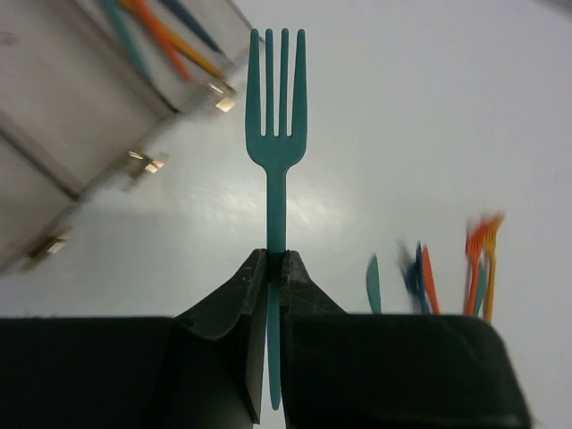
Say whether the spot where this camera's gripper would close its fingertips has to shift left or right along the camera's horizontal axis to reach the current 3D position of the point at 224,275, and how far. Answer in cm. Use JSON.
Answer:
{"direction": "left", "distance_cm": 4.9}

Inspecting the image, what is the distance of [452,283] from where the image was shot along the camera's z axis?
396 mm

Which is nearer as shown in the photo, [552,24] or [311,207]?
[311,207]

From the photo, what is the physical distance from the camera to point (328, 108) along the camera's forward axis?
32.7 cm

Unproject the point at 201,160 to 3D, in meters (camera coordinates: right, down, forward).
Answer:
(-0.071, -0.048, 0.287)

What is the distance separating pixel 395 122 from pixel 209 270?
0.767ft

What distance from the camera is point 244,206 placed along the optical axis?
302 millimetres

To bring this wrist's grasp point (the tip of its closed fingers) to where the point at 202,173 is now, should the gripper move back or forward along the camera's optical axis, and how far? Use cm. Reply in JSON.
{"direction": "forward", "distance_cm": 13.8}

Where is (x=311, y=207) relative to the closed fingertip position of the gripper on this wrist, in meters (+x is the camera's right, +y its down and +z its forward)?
(0.027, -0.027, 0.177)

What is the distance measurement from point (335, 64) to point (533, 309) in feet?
1.315

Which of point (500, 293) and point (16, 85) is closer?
point (16, 85)

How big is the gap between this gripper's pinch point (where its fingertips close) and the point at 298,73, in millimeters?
74

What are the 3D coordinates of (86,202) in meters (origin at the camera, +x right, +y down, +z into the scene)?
(-0.150, -0.013, 0.258)

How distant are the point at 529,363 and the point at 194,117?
20.08 inches

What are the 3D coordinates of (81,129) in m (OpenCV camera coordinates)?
(-0.151, -0.066, 0.253)

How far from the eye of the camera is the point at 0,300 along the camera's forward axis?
242mm

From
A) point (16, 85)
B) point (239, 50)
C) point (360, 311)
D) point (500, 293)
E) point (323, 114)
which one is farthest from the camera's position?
point (500, 293)

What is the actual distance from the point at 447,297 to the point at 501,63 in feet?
0.923

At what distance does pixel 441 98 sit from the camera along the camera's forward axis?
0.376 metres

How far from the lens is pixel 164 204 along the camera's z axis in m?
0.278

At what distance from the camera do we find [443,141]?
0.380 metres

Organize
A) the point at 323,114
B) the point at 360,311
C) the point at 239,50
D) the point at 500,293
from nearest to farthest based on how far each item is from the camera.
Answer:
the point at 239,50
the point at 323,114
the point at 360,311
the point at 500,293

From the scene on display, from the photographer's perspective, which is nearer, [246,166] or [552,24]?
[246,166]

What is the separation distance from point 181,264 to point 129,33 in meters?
0.181

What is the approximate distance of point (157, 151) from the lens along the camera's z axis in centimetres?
27.4

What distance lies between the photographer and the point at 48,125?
0.246 m

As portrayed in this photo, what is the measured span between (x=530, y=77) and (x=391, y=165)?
0.782 ft
